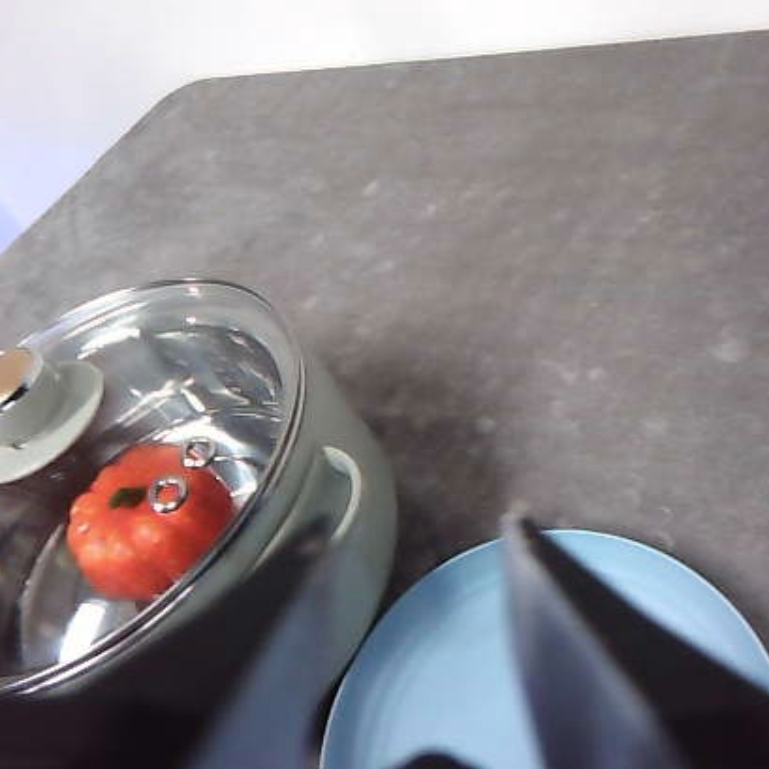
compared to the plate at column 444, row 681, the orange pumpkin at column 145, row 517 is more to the left in this shot.
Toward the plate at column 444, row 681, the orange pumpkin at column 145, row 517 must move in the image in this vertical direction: down.
